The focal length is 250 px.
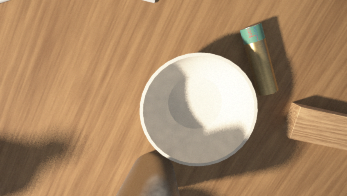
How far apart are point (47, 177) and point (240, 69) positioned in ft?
0.817

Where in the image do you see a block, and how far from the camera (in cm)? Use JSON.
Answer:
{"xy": [316, 126], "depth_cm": 25.6}

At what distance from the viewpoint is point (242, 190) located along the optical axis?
0.294 meters

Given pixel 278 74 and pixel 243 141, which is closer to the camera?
pixel 243 141

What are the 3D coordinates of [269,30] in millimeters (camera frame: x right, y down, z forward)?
(99, -70, 254)

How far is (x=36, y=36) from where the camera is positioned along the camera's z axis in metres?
0.254

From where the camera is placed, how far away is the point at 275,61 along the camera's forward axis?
26.0cm

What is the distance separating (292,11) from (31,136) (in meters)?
0.312

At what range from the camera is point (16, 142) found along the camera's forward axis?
0.279m

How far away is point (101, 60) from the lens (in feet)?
0.851

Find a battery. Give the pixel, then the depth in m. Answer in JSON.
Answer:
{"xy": [259, 59], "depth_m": 0.240}

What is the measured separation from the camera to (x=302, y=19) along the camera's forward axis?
0.251 m

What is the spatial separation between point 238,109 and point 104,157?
0.527 ft

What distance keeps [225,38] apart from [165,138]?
12.2cm

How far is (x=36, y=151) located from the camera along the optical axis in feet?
0.924

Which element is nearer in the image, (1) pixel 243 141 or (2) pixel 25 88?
(1) pixel 243 141

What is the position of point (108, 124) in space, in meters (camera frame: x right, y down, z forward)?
(-0.073, 0.030, 0.275)

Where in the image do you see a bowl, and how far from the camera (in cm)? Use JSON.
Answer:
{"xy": [198, 109], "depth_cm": 26.7}

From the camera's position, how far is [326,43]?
25.7 cm
